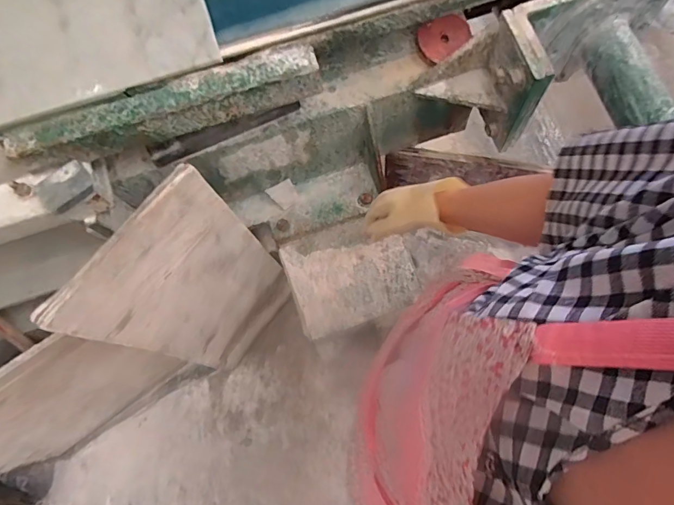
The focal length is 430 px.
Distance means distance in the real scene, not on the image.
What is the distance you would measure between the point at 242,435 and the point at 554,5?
122.4 centimetres

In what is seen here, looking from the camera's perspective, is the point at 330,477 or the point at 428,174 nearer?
the point at 428,174

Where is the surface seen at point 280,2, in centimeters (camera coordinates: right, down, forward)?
(-8.0, -37.1, 67.8)

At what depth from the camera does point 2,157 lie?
66.7 centimetres

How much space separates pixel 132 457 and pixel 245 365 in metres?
0.422

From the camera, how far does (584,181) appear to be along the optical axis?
329 millimetres

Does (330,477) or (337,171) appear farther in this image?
(330,477)

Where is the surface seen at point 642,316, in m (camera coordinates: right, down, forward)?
(0.136, 0.029, 0.176)

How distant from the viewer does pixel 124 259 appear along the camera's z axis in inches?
26.75

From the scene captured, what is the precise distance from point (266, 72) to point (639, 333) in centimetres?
60.3

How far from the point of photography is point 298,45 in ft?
2.126

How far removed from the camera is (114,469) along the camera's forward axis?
125.4 cm

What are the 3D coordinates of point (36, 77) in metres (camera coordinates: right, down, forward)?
(-0.422, -0.245, 0.665)

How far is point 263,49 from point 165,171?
29.7 centimetres

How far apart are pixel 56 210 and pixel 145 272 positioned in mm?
149

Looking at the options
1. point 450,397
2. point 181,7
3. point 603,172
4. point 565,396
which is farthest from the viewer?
point 181,7

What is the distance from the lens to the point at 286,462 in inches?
46.20

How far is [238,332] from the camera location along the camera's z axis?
1.180m

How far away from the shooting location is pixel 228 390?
50.25 inches

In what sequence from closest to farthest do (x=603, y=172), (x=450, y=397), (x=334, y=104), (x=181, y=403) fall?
(x=450, y=397), (x=603, y=172), (x=334, y=104), (x=181, y=403)

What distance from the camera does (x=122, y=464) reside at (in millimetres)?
1259

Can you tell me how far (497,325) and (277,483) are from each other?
3.770ft

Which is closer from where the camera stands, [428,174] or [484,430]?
[484,430]
